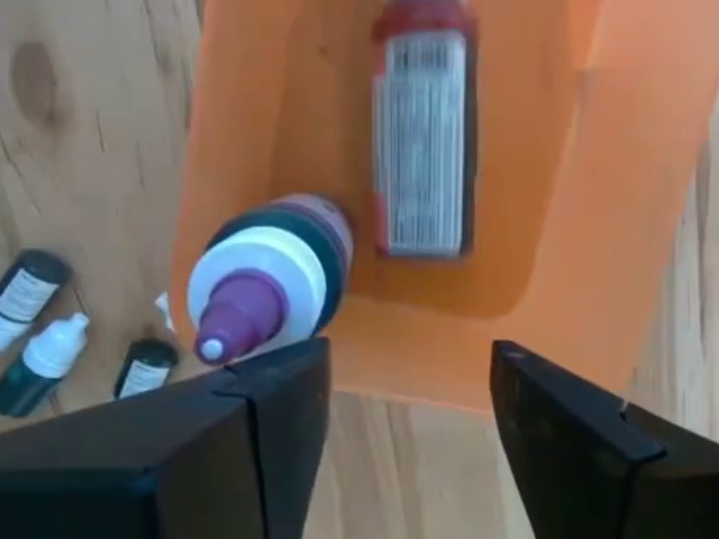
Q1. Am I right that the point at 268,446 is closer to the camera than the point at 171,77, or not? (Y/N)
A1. Y

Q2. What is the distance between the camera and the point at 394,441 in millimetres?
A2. 210 millimeters

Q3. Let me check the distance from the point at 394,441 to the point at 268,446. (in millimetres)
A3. 155 millimeters

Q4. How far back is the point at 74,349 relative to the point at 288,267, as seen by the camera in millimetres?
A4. 91 millimeters

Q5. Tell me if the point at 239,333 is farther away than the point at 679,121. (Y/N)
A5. N

